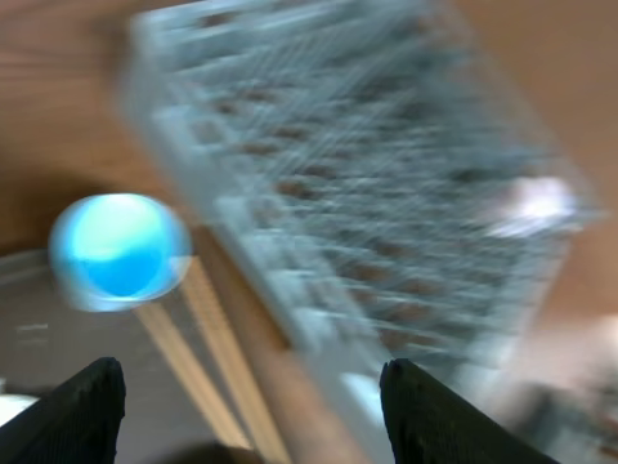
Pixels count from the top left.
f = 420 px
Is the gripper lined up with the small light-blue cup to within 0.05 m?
no
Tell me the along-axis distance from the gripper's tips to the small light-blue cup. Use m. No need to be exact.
0.20 m
